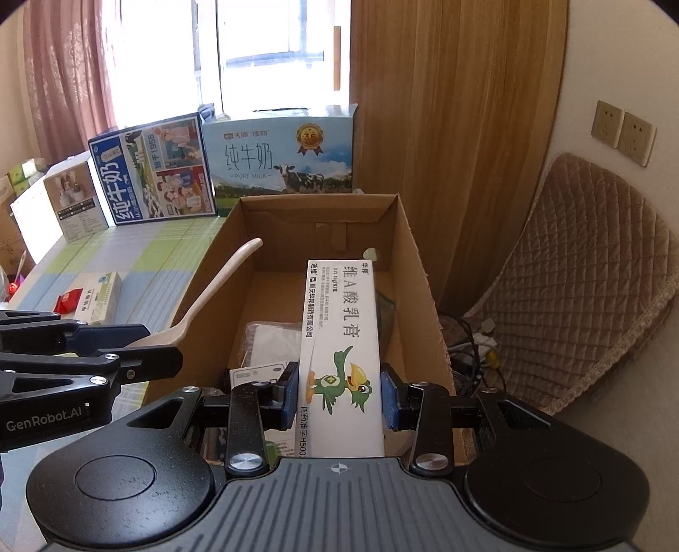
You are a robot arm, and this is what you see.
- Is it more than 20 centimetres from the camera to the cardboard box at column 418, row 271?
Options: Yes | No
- Yes
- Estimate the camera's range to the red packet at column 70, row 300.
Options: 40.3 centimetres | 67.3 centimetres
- 40.3 centimetres
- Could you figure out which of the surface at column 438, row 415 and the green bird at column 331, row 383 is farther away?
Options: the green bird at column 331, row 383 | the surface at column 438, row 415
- the green bird at column 331, row 383
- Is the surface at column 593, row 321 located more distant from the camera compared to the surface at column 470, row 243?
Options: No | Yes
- No
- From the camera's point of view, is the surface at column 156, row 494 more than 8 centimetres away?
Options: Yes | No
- No
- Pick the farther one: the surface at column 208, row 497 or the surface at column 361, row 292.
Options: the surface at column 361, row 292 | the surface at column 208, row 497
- the surface at column 361, row 292
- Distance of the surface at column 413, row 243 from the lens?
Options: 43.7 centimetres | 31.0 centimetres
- 31.0 centimetres
